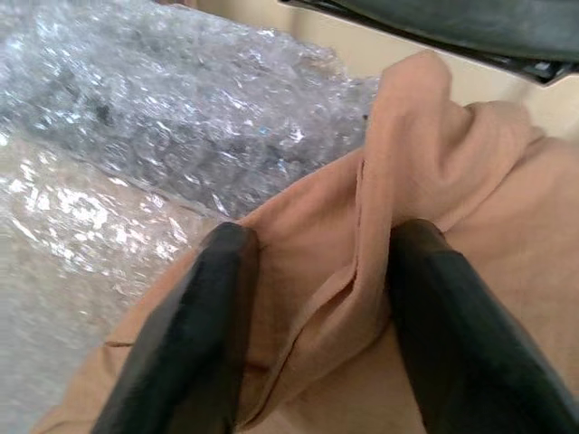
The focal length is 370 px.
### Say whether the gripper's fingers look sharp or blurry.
Blurry

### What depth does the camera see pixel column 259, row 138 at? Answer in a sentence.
In camera coordinates, pixel column 259, row 138 has a depth of 4.3 inches.

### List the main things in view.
Brown fabric, bubble wrap, dark gripper fingers, dark object at top

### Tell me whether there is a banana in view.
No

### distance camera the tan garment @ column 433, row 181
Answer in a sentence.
The tan garment @ column 433, row 181 has a depth from the camera of 3.6 inches.

